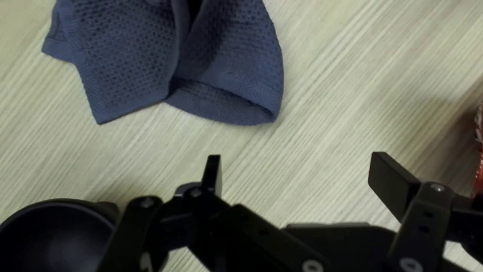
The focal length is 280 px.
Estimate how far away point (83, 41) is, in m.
0.25
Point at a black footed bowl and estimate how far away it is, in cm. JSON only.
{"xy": [57, 238], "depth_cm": 24.1}
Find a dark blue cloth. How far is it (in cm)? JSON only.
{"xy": [226, 75], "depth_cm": 23.6}
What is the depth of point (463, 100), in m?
0.25
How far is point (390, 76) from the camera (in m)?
0.26
